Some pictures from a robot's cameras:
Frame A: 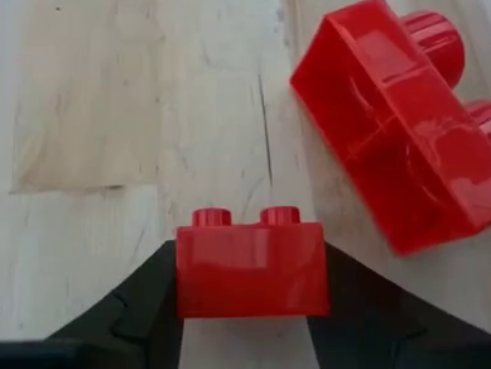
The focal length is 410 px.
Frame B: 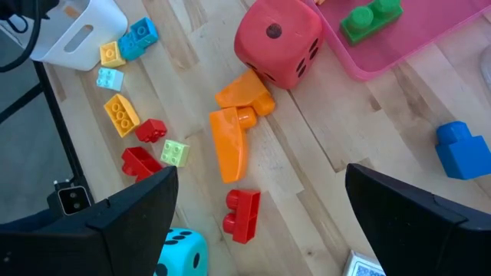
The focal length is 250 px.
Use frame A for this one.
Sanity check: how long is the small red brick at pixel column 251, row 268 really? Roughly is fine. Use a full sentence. The longest measurement of the small red brick at pixel column 251, row 268 is around 3 cm.
